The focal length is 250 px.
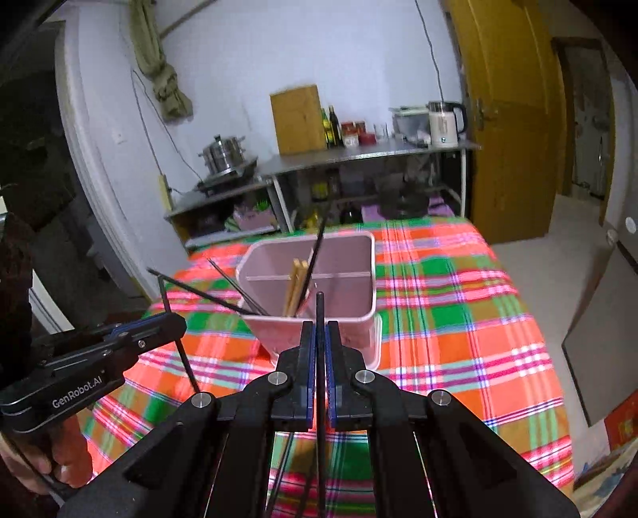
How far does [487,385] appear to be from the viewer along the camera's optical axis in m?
0.204

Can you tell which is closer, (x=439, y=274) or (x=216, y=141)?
(x=439, y=274)

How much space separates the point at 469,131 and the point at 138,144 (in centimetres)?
187.2

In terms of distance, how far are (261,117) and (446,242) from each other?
4.701 ft

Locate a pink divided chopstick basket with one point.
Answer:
[319,274]

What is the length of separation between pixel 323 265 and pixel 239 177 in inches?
41.98

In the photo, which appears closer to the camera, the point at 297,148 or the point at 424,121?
the point at 424,121

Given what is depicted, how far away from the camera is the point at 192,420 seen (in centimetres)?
5.5

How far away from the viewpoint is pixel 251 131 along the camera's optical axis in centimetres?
140.6

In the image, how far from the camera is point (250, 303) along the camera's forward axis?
269 mm

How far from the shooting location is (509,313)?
25.9 centimetres

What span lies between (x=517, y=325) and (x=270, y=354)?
0.336m

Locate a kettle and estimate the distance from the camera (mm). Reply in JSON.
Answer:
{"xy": [443, 121], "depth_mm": 901}

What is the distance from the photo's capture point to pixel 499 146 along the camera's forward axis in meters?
0.972

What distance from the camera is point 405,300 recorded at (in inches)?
13.47

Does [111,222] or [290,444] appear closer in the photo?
[290,444]

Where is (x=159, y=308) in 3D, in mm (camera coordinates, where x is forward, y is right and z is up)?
(461, -351, -92)

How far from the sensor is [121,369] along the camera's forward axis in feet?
0.269

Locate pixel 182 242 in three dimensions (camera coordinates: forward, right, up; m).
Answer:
(1.414, -0.866, 0.162)
